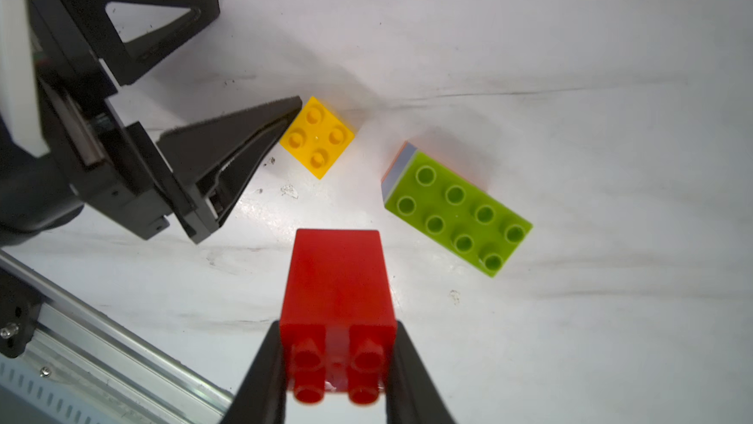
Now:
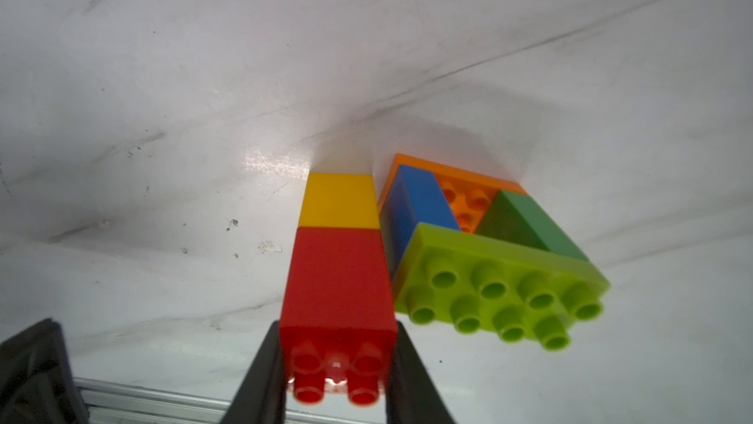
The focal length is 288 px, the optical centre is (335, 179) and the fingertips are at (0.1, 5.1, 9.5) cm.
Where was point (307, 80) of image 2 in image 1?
[362, 72]
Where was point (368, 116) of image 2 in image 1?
[394, 107]
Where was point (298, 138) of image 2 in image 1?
[343, 108]
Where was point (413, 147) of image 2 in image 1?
[417, 139]
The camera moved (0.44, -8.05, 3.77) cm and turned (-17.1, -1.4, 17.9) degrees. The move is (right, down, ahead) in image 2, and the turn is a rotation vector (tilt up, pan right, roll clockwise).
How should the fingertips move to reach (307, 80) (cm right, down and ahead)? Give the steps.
Same point in image 1: (362, 72)
Lens distortion: small
Without the rotation = (362, 72) rotated by (17.1, 1.4, -17.9) degrees = (319, -46)
Parallax in y = -46 - 80 = -126 px
Pixels from centre = -46 - 179 = -225 px
Depth = (focal length × move down - pixels from centre × move ahead) / parallax = (288 × (-8.05) - (-225) × 3.77) / (-126) = (-2318.4 - (-848.25)) / (-126) = -1470.15 / (-126) = 11.7 cm
Right of the camera ≈ -1.1 cm
Down from the camera ≈ -3.7 cm
From the fingertips = (right, down, depth) - fingertips = (-1.1, -3.7, 11.7) - (0.1, 5.1, 9.5) = (-1.2, -8.8, 2.2) cm
Between the fingers? no
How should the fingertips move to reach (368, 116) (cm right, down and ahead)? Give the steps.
Same point in image 1: (394, 107)
Lens distortion: small
Without the rotation = (394, 107) rotated by (17.1, 1.4, -17.9) degrees = (367, -13)
Parallax in y = -13 - 116 = -129 px
Pixels from centre = -13 - 179 = -192 px
Depth = (focal length × move down - pixels from centre × move ahead) / parallax = (288 × (-8.05) - (-192) × 3.77) / (-129) = (-2318.4 - (-723.84)) / (-129) = -1594.56 / (-129) = 12.4 cm
Right of the camera ≈ 1.4 cm
Down from the camera ≈ -2.5 cm
From the fingertips = (right, down, depth) - fingertips = (1.4, -2.5, 12.4) - (0.1, 5.1, 9.5) = (1.3, -7.6, 2.9) cm
Between the fingers? no
